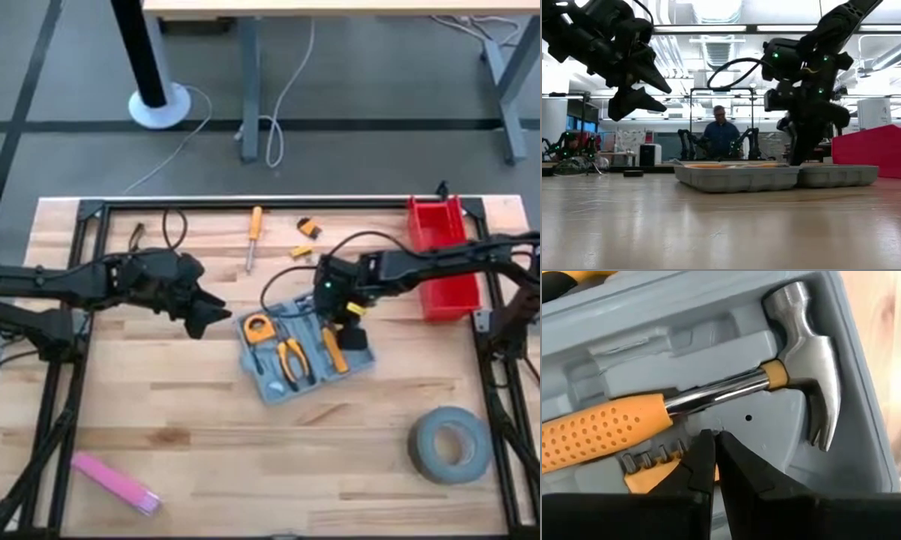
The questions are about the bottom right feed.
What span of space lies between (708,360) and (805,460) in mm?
76

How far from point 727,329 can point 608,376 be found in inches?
2.57

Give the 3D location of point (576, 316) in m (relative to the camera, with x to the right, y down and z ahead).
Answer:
(-0.067, -0.041, 0.105)

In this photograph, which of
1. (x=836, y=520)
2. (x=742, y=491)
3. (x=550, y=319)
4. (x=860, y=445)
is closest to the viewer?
(x=836, y=520)

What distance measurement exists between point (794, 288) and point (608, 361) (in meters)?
0.097

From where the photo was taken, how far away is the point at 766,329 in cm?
12.5

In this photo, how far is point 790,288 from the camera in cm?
11.7

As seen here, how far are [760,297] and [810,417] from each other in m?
0.067

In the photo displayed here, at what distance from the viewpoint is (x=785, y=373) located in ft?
0.405

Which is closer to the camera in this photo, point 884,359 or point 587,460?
point 587,460

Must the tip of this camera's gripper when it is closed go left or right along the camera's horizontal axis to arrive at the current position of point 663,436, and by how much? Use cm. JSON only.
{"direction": "left", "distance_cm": 3.0}

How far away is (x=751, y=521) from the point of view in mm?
64

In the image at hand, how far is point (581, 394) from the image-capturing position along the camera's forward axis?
12.2 centimetres

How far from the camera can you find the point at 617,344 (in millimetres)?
115

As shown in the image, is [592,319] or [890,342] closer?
[592,319]

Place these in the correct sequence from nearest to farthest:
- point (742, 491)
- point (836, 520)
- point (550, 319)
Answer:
point (836, 520) → point (742, 491) → point (550, 319)

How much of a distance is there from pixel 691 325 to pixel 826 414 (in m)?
0.080

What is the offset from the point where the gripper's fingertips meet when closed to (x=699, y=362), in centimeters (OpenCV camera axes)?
(-1.1, -3.9, 1.0)

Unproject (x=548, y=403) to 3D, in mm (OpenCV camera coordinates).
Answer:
(-88, -1, 115)

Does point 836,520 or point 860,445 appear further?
point 860,445

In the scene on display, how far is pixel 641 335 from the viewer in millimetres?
115

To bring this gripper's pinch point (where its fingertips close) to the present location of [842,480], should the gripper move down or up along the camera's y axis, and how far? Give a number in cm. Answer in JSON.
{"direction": "down", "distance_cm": 2.2}

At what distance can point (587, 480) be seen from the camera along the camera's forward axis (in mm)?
118

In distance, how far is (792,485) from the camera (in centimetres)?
6.4

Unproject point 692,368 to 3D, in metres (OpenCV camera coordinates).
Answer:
(-0.014, -0.018, 0.119)

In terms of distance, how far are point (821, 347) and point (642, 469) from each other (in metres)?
0.107

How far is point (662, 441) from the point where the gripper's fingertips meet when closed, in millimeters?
34
